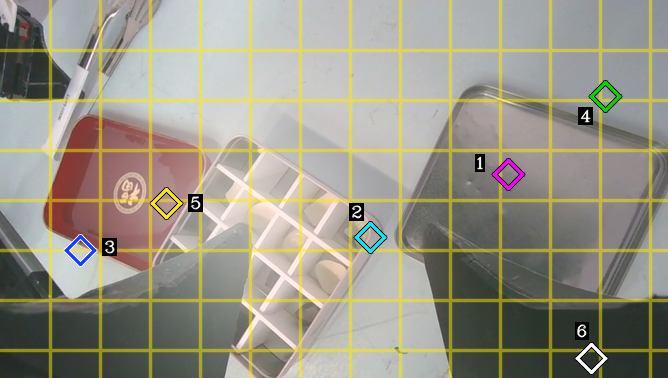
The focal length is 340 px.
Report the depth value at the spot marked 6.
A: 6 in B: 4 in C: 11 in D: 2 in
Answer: D
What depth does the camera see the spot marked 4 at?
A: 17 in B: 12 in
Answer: B
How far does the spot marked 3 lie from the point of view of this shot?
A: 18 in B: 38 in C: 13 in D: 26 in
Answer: A
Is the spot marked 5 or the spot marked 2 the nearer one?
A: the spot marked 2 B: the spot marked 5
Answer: A
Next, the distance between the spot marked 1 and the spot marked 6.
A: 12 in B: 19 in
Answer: A
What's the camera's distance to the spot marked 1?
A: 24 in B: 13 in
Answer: B
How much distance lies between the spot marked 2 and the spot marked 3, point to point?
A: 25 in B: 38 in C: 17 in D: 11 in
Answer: C
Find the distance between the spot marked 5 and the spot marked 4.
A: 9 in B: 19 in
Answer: B
